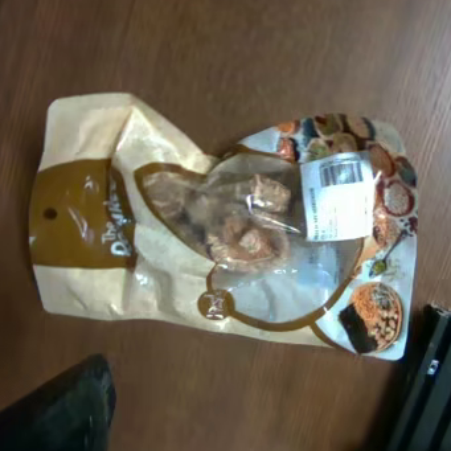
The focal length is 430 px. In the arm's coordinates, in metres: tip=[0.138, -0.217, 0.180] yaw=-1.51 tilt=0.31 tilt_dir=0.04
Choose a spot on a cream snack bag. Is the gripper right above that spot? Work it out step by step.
Cream snack bag: pixel (254, 245)
Spot straight below the gripper: (286, 246)
Error right in the picture ≈ -0.018 m
Error up in the picture ≈ 0.000 m
Picture right, in the arm's axes = (cos(yaw), sin(yaw)) = (cos(-1.51), sin(-1.51)) = (0.061, -0.998)
Picture up, in the arm's axes = (-sin(yaw), cos(yaw)) = (0.998, 0.061)
Move = error right × picture right + error up × picture up = -0.018 × (0.061, -0.998) + 0.000 × (0.998, 0.061) = (-0.001, 0.018) m
Target = tip + move = (0.138, -0.217) + (-0.001, 0.018) = (0.137, -0.199) m
Distance to move = √((-0.001)² + 0.018²) = 0.018 m
Lined up (within 0.02 m)? 0.018 < 0.02, so yes
